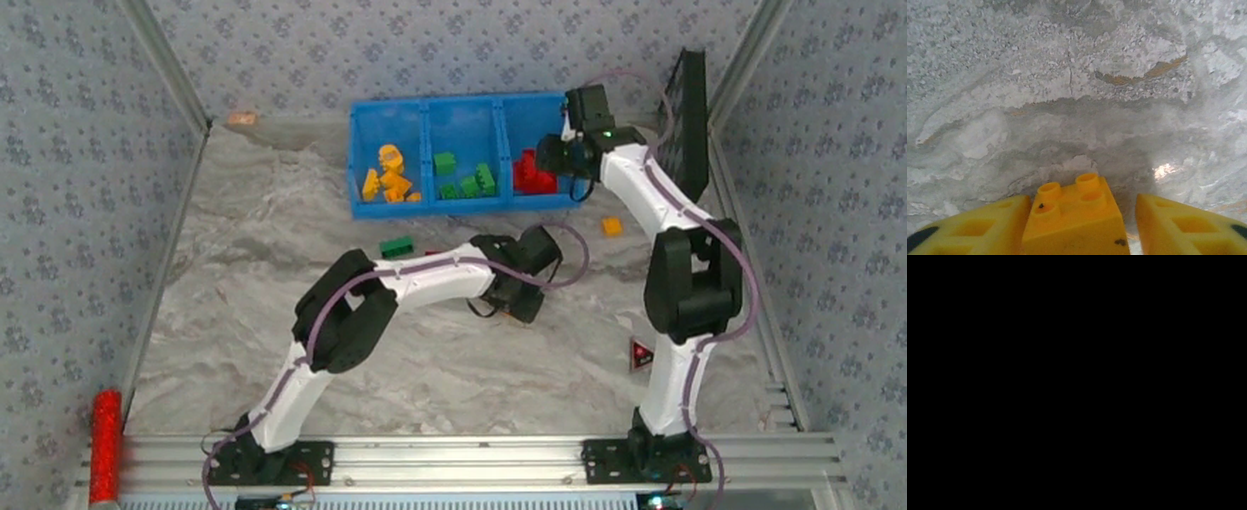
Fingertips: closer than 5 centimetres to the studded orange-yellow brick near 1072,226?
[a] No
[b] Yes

[b] Yes

